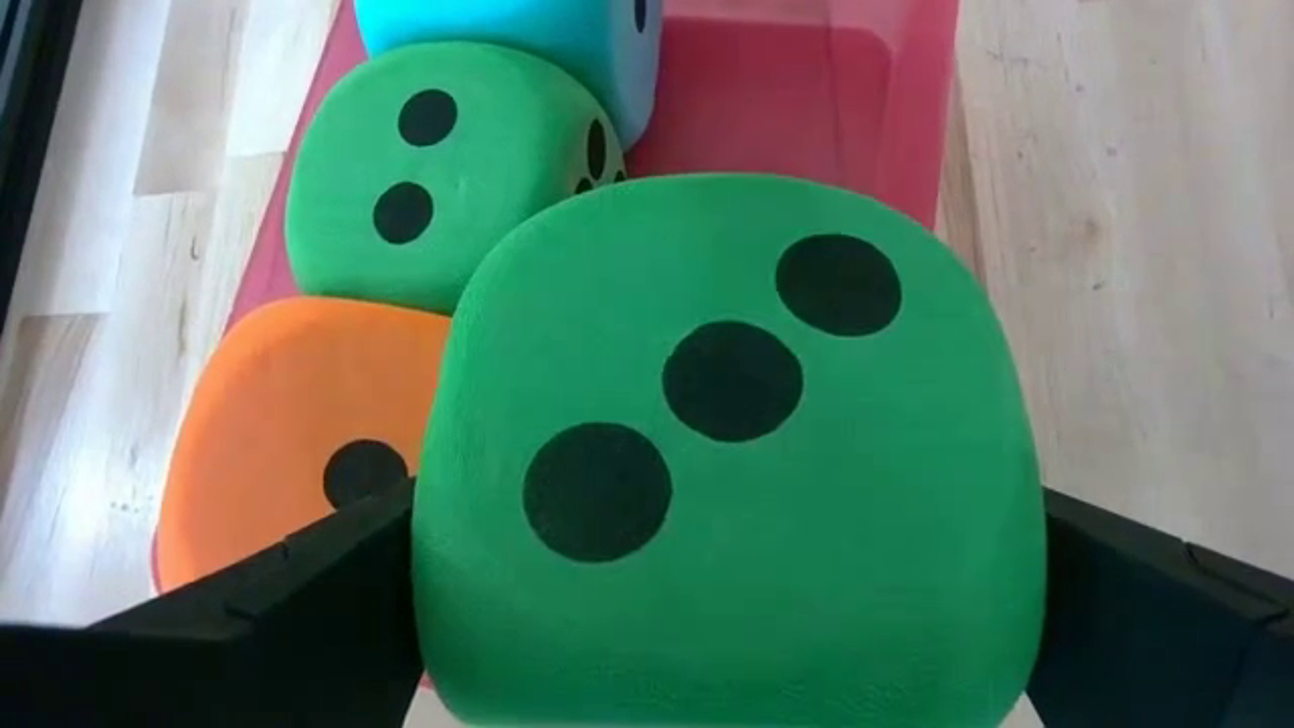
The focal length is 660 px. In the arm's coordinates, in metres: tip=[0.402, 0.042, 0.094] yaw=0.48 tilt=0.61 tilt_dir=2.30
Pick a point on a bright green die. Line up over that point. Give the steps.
Bright green die: pixel (728, 443)
Where the gripper would land: (712, 483)
Gap right in the picture ≈ 0.005 m
Gap up in the picture ≈ 0.002 m
Picture right, in the arm's axes = (cos(yaw), sin(yaw)) = (cos(0.48), sin(0.48)) = (0.887, 0.462)
Picture up, in the arm's axes = (-sin(yaw), cos(yaw)) = (-0.462, 0.887)
Move = gap right × picture right + gap up × picture up = 0.005 × (0.887, 0.462) + 0.002 × (-0.462, 0.887) = (0.004, 0.004) m
Target = tip + move = (0.402, 0.042) + (0.004, 0.004) = (0.406, 0.046) m
Length of the move = √(0.004² + 0.004²) = 0.006 m
Lined up to begin with (within 0.02 m)? 0.006 < 0.02, so yes
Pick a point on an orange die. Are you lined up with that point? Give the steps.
Orange die: pixel (284, 456)
Where the gripper would land: (712, 483)
Gap right in the picture ≈ -0.078 m
Gap up in the picture ≈ 0.006 m
Picture right, in the arm's axes = (cos(yaw), sin(yaw)) = (cos(0.48), sin(0.48)) = (0.887, 0.462)
Picture up, in the arm's axes = (-sin(yaw), cos(yaw)) = (-0.462, 0.887)
Move = gap right × picture right + gap up × picture up = -0.078 × (0.887, 0.462) + 0.006 × (-0.462, 0.887) = (-0.072, -0.031) m
Target = tip + move = (0.402, 0.042) + (-0.072, -0.031) = (0.330, 0.011) m
Length of the move = √((-0.072)² + (-0.031)²) = 0.078 m
Lined up (within 0.02 m)? 0.078 ≥ 0.02, so no
